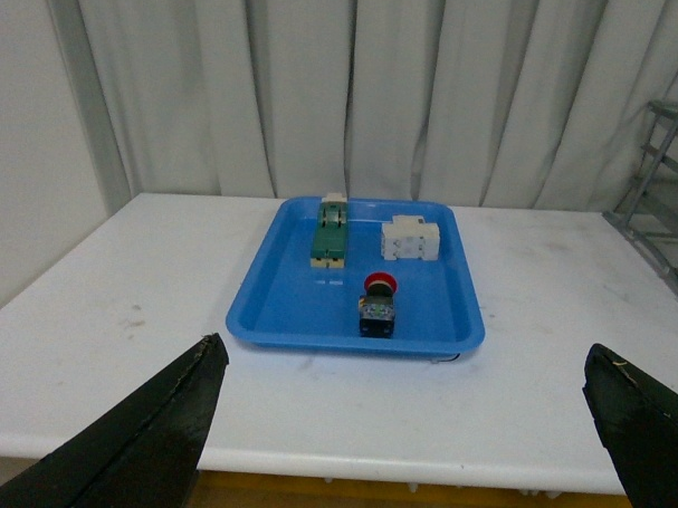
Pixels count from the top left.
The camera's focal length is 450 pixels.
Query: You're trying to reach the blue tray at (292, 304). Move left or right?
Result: left
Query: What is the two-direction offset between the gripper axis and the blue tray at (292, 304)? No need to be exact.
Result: left by 85 millimetres / down by 253 millimetres
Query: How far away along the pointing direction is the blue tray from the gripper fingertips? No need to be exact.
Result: 345 millimetres
